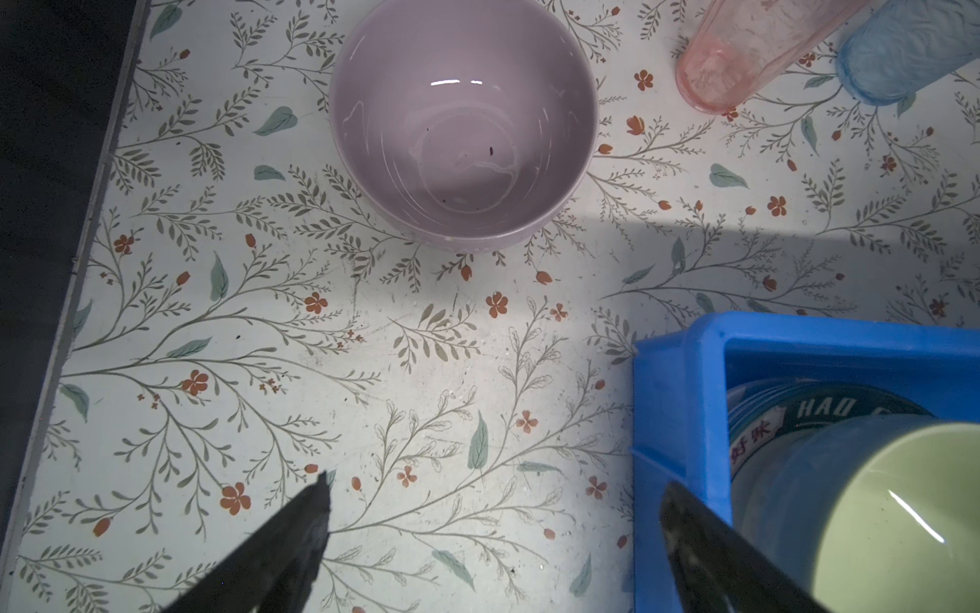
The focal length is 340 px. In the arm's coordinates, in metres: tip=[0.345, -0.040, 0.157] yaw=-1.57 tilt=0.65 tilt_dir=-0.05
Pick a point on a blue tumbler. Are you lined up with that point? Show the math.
Blue tumbler: pixel (883, 67)
Where the gripper would land if lowered straight down: (477, 428)
Gap right in the image ≈ 0.311 m
Gap up in the image ≈ 0.251 m
Image right, in the arm's axes = (cos(yaw), sin(yaw)) = (cos(-1.57), sin(-1.57)) = (0.001, -1.000)
Image up, in the arm's axes = (-sin(yaw), cos(yaw)) = (1.000, 0.001)
Move = gap right × image right + gap up × image up = 0.311 × (0.001, -1.000) + 0.251 × (1.000, 0.001) = (0.251, -0.311) m
Target = tip + move = (0.345, -0.040) + (0.251, -0.311) = (0.596, -0.351) m
Length of the move = √(0.251² + (-0.311)²) = 0.400 m
Lined up (within 0.02 m)? 0.400 ≥ 0.02, so no
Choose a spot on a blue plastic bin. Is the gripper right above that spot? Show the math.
Blue plastic bin: pixel (736, 348)
Where the gripper would land if lowered straight down: (477, 428)
Gap right in the image ≈ 0.126 m
Gap up in the image ≈ 0.045 m
Image right, in the arm's axes = (cos(yaw), sin(yaw)) = (cos(-1.57), sin(-1.57)) = (0.001, -1.000)
Image up, in the arm's axes = (-sin(yaw), cos(yaw)) = (1.000, 0.001)
Move = gap right × image right + gap up × image up = 0.126 × (0.001, -1.000) + 0.045 × (1.000, 0.001) = (0.045, -0.126) m
Target = tip + move = (0.345, -0.040) + (0.045, -0.126) = (0.390, -0.166) m
Length of the move = √(0.045² + (-0.126)²) = 0.134 m
Lined up (within 0.02 m)? 0.134 ≥ 0.02, so no
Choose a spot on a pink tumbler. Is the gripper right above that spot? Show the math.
Pink tumbler: pixel (753, 37)
Where the gripper would land if lowered straight down: (477, 428)
Gap right in the image ≈ 0.171 m
Gap up in the image ≈ 0.229 m
Image right, in the arm's axes = (cos(yaw), sin(yaw)) = (cos(-1.57), sin(-1.57)) = (0.001, -1.000)
Image up, in the arm's axes = (-sin(yaw), cos(yaw)) = (1.000, 0.001)
Move = gap right × image right + gap up × image up = 0.171 × (0.001, -1.000) + 0.229 × (1.000, 0.001) = (0.229, -0.171) m
Target = tip + move = (0.345, -0.040) + (0.229, -0.171) = (0.574, -0.211) m
Length of the move = √(0.229² + (-0.171)²) = 0.286 m
Lined up (within 0.02 m)? 0.286 ≥ 0.02, so no
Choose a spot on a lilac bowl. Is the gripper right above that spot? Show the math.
Lilac bowl: pixel (464, 107)
Where the gripper would land if lowered straight down: (477, 428)
Gap right in the image ≈ -0.012 m
Gap up in the image ≈ 0.227 m
Image right, in the arm's axes = (cos(yaw), sin(yaw)) = (cos(-1.57), sin(-1.57)) = (0.001, -1.000)
Image up, in the arm's axes = (-sin(yaw), cos(yaw)) = (1.000, 0.001)
Move = gap right × image right + gap up × image up = -0.012 × (0.001, -1.000) + 0.227 × (1.000, 0.001) = (0.227, 0.012) m
Target = tip + move = (0.345, -0.040) + (0.227, 0.012) = (0.572, -0.028) m
Length of the move = √(0.227² + 0.012²) = 0.227 m
Lined up (within 0.02 m)? 0.227 ≥ 0.02, so no
